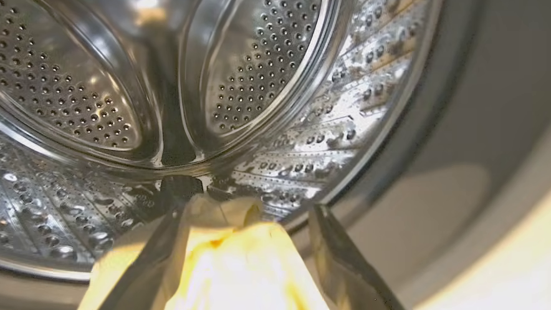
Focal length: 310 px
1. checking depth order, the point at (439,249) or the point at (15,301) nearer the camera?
point at (439,249)
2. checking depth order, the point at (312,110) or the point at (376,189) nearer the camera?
point at (376,189)
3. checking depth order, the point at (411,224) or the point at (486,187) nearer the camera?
point at (486,187)
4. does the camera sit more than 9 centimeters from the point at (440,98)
Yes.
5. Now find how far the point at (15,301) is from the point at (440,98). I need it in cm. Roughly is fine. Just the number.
25
